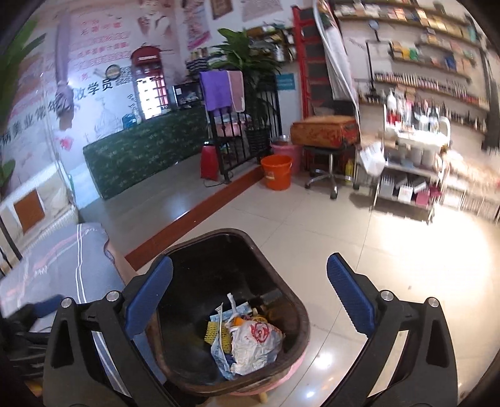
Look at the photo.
Out of the pink stool at (294,151) and the bin at (217,263), closest to the camera is the bin.
Along the camera's viewing axis, the orange bucket is 1.6m out.
The straight-line distance between the bin at (217,263) and the pink stool at (294,151) is 1.6m.
